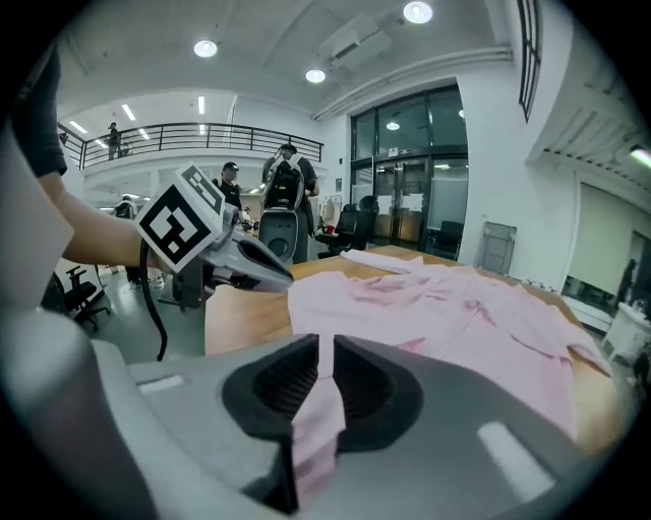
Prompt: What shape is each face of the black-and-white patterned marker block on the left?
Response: Roughly square

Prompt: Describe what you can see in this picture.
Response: A gripper holds a strip of pink fabric attached to a garment spread on a table, with another hand-held device bearing a patterned marker on the left and people, chairs and glass doors in a large white room behind.

Prompt: So is the pink shirt at (459, 306) further from the camera than 2ft, would you say?
Response: no

Prompt: Which is closer to where the photo was taken from, point (397, 165) or point (378, 319)?
Response: point (378, 319)

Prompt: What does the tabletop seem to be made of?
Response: The tabletop seems to be made of wood.

Prompt: How much farther away does point (345, 134) sit than point (221, 261)?
Response: about 13.5ft

